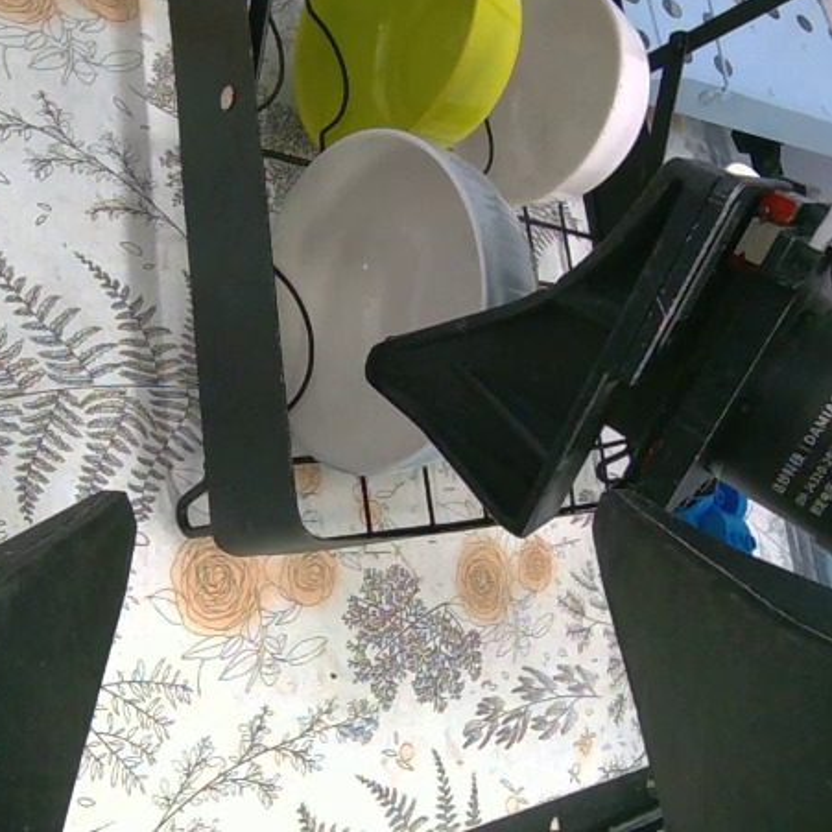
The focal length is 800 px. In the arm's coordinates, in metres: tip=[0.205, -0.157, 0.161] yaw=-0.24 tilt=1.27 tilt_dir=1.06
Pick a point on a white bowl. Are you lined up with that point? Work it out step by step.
White bowl: pixel (401, 246)
Where the gripper would land if it went straight down: (63, 555)
Error right in the picture ≈ 0.080 m
Error up in the picture ≈ 0.110 m
Picture right, in the arm's axes = (cos(yaw), sin(yaw)) = (cos(-0.24), sin(-0.24)) = (0.971, -0.238)
Picture up, in the arm's axes = (-sin(yaw), cos(yaw)) = (0.238, 0.971)
Move = error right × picture right + error up × picture up = 0.080 × (0.971, -0.238) + 0.110 × (0.238, 0.971) = (0.104, 0.088) m
New position = tip + move = (0.205, -0.157) + (0.104, 0.088) = (0.309, -0.069) m
Length of the move = √(0.104² + 0.088²) = 0.136 m
Lined up (within 0.02 m)? 0.136 ≥ 0.02, so no
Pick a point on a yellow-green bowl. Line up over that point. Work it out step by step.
Yellow-green bowl: pixel (417, 6)
Where the gripper would land if it went straight down: (63, 555)
Error right in the picture ≈ 0.096 m
Error up in the picture ≈ 0.233 m
Picture right, in the arm's axes = (cos(yaw), sin(yaw)) = (cos(-0.24), sin(-0.24)) = (0.971, -0.238)
Picture up, in the arm's axes = (-sin(yaw), cos(yaw)) = (0.238, 0.971)
Move = error right × picture right + error up × picture up = 0.096 × (0.971, -0.238) + 0.233 × (0.238, 0.971) = (0.149, 0.203) m
New position = tip + move = (0.205, -0.157) + (0.149, 0.203) = (0.354, 0.046) m
Length of the move = √(0.149² + 0.203²) = 0.252 m
Lined up to begin with (within 0.02 m)? 0.252 ≥ 0.02, so no
